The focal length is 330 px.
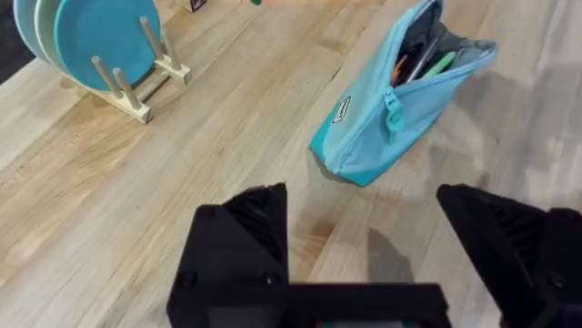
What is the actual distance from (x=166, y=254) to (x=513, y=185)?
37.6cm

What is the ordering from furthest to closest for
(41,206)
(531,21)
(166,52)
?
(531,21) → (166,52) → (41,206)

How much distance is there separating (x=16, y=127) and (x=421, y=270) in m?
0.449

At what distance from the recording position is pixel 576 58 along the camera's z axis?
46.4cm

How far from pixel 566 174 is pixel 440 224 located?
6.85 inches

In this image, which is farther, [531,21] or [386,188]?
[531,21]

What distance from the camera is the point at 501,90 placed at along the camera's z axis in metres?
0.429

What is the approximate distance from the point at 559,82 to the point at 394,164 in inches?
10.88

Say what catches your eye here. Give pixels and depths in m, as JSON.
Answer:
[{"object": "bag", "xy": [386, 115], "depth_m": 0.295}]

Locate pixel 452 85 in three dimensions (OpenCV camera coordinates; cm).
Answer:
(15.8, -7.9, 31.8)

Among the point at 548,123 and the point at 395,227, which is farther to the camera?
the point at 548,123

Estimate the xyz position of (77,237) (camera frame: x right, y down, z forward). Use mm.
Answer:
(-200, 66, 314)

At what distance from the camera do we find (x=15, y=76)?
1.266 feet

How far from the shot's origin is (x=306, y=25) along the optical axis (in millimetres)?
453

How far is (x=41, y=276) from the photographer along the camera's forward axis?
0.297 metres

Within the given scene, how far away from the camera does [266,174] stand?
14.00 inches

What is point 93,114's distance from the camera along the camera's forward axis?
1.218ft

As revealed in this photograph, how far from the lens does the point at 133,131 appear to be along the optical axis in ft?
1.199
